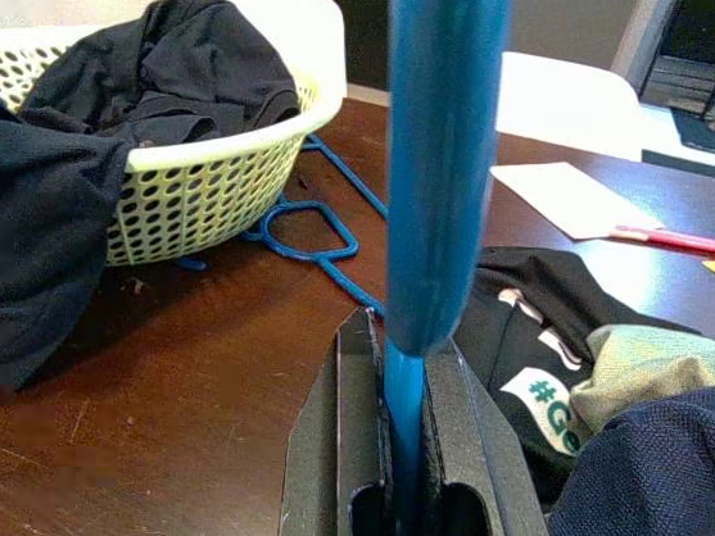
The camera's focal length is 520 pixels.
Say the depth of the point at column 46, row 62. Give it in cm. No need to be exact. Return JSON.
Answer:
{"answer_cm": 41}
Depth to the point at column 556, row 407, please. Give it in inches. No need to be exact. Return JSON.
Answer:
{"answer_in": 9}
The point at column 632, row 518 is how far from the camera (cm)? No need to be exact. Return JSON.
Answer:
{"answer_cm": 14}
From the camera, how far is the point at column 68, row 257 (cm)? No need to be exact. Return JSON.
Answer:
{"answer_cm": 22}
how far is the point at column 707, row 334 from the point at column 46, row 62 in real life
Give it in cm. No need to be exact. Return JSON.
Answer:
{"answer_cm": 52}
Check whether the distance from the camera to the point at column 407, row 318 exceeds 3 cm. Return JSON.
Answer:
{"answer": true}
